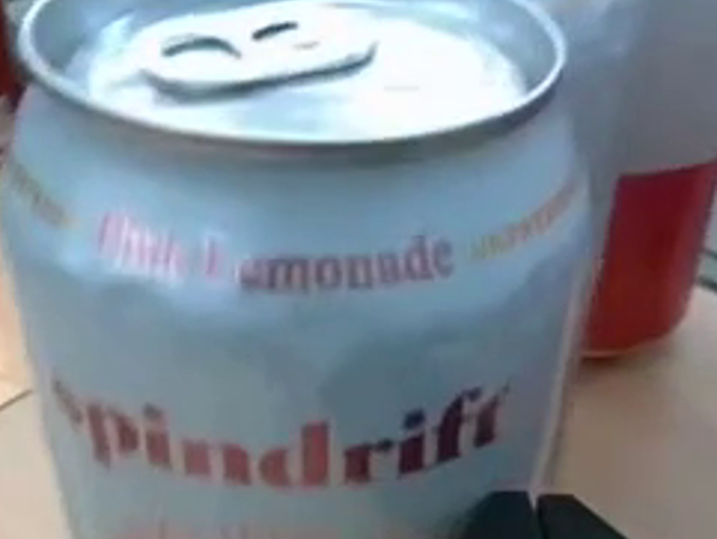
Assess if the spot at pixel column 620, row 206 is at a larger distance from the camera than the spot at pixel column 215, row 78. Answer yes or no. yes
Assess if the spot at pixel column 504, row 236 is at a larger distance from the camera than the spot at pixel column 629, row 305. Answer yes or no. no
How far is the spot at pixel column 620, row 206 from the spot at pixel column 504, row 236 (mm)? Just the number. 121
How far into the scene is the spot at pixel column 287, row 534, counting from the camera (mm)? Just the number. 105
